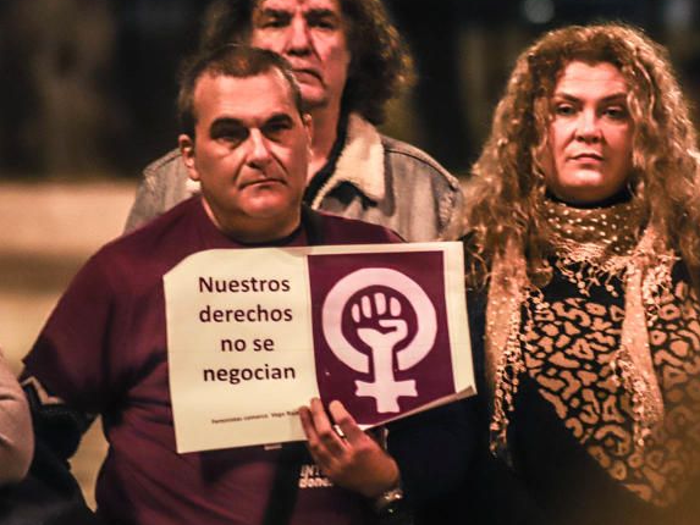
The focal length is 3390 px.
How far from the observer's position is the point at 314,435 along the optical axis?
555cm

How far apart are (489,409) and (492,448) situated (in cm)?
8

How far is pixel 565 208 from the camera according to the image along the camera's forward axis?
6811 mm

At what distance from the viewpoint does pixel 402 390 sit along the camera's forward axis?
223 inches

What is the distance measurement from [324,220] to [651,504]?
33.5 inches

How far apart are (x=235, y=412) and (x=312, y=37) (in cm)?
213

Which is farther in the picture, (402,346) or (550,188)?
(550,188)

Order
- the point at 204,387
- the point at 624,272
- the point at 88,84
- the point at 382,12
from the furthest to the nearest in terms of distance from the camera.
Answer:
the point at 88,84
the point at 382,12
the point at 624,272
the point at 204,387

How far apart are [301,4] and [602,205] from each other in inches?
43.7

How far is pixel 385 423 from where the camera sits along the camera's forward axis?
18.7 ft

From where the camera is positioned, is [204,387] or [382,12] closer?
[204,387]

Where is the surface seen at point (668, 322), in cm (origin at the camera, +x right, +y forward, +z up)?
(61, 649, -12)

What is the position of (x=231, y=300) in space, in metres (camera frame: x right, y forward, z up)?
(-0.20, 5.65, -0.06)

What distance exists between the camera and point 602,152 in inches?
265

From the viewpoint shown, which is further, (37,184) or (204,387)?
(37,184)

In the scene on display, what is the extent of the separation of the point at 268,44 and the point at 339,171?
0.34m

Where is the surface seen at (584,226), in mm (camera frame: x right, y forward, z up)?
(466, 6740, 72)

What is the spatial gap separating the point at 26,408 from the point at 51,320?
0.56ft

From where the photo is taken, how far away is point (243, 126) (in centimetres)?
587

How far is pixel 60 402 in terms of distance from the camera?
598cm

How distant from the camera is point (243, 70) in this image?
5923 millimetres

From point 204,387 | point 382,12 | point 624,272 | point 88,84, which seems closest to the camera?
point 204,387

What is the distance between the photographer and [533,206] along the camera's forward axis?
6.82 meters
